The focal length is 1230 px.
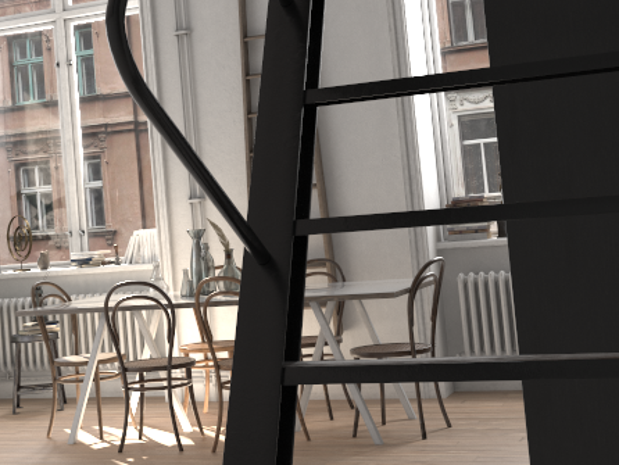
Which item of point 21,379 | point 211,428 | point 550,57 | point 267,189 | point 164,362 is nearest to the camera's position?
point 267,189

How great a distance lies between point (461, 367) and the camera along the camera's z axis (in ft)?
5.82

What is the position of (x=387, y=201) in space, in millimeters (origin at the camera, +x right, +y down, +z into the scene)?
(493, -199, 7998)

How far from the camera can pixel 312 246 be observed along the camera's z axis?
816cm

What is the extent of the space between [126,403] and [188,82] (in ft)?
8.46

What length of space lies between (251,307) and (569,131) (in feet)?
3.05

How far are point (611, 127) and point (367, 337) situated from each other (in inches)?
222

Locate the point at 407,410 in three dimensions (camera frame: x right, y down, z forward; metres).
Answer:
(0.54, 1.00, 7.21)

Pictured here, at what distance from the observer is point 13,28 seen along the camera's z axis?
30.6ft

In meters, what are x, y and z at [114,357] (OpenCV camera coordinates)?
(-1.15, 0.74, 7.26)

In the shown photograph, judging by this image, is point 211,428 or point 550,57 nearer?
point 550,57

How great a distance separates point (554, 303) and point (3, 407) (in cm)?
682

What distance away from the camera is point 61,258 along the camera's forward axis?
9300 millimetres

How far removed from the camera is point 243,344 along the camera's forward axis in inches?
74.2

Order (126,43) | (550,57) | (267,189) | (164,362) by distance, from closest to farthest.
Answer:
(126,43) → (267,189) → (550,57) → (164,362)

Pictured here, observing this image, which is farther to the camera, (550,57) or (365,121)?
(365,121)

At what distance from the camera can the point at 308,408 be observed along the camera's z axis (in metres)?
7.82

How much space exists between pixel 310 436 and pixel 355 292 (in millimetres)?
911

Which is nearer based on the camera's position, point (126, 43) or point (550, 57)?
point (126, 43)

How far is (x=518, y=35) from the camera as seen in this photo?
2.56 metres

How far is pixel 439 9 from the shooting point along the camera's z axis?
8361mm

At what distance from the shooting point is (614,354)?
5.77 ft

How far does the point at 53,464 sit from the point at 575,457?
4.39 meters
